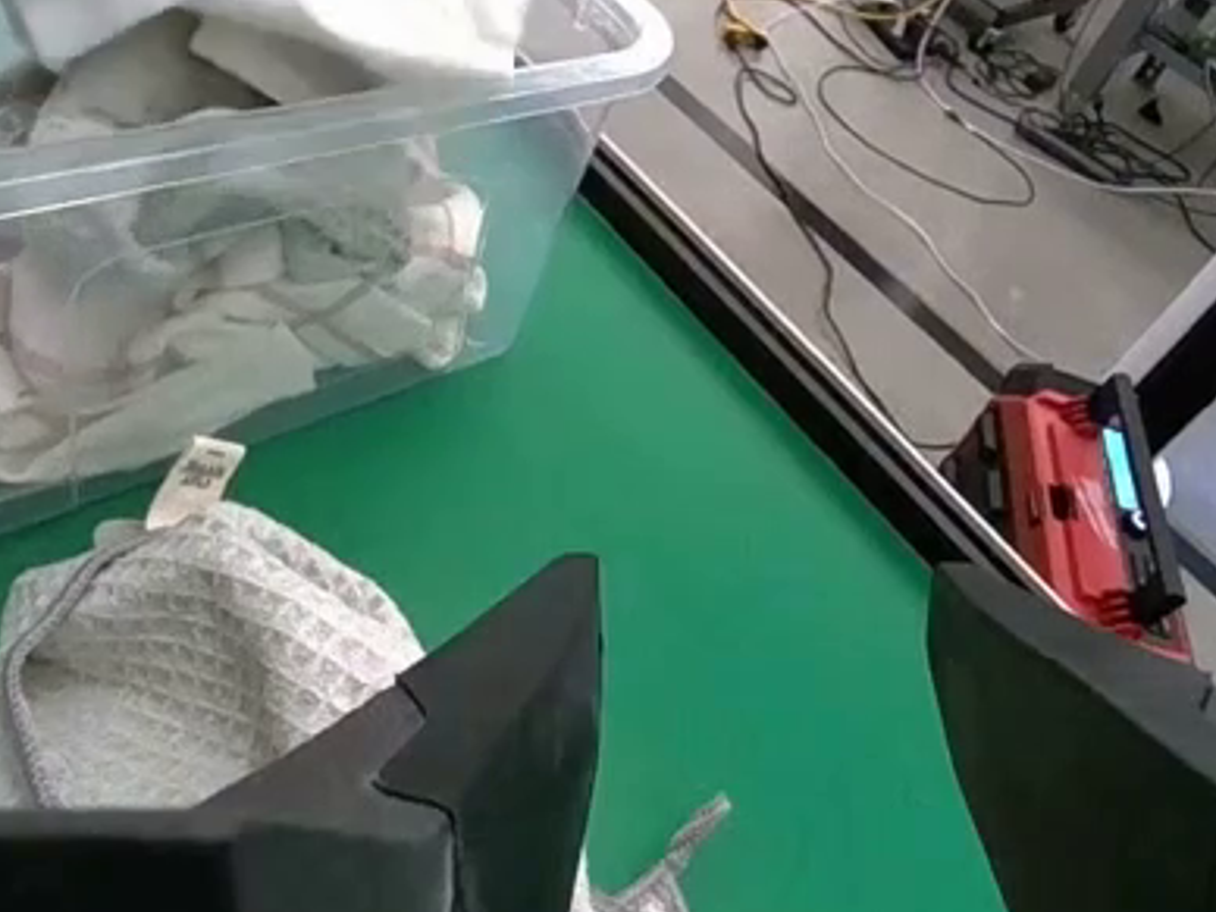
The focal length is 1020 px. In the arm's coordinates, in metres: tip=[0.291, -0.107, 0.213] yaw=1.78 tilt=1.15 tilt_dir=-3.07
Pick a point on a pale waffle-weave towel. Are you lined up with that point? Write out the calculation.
Pale waffle-weave towel: pixel (133, 675)
Where the gripper would land if lowered straight down: below the picture
Gap right in the picture ≈ -0.102 m
Gap up in the picture ≈ 0.068 m
Picture right, in the arm's axes = (cos(yaw), sin(yaw)) = (cos(1.78), sin(1.78)) = (-0.208, 0.978)
Picture up, in the arm's axes = (-sin(yaw), cos(yaw)) = (-0.978, -0.208)
Move = gap right × picture right + gap up × picture up = -0.102 × (-0.208, 0.978) + 0.068 × (-0.978, -0.208) = (-0.045, -0.114) m
Target = tip + move = (0.291, -0.107) + (-0.045, -0.114) = (0.246, -0.221) m
Length of the move = √((-0.045)² + (-0.114)²) = 0.123 m
Lined up (within 0.02 m)? 0.123 ≥ 0.02, so no
